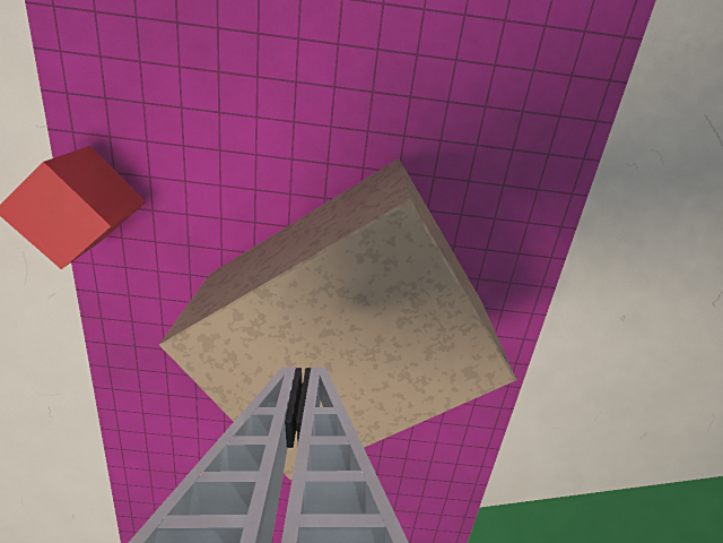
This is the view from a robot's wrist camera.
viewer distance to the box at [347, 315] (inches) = 6
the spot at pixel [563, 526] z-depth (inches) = 24
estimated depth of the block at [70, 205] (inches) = 7
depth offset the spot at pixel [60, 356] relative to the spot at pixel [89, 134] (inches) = 2
